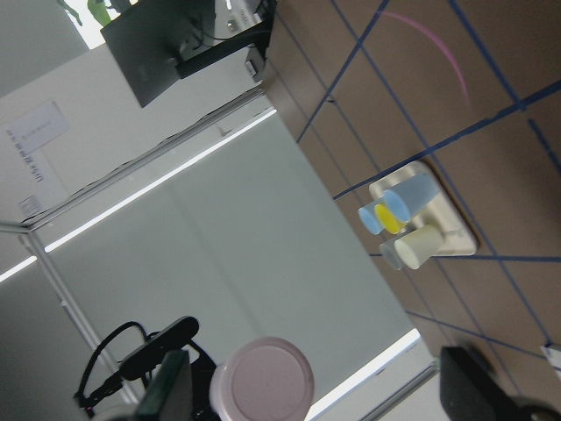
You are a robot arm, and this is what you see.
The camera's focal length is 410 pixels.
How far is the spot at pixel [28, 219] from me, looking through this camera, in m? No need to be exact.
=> It's roughly 1.31 m from the lens.
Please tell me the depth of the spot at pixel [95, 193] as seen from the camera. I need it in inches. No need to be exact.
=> Looks like 54 in.
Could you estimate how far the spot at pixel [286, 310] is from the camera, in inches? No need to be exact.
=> That's 101 in.
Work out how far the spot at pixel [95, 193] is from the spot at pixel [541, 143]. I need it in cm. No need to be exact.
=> My estimate is 127 cm.
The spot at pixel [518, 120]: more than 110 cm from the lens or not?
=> No.
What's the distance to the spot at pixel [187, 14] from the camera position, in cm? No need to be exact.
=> Close to 121 cm.
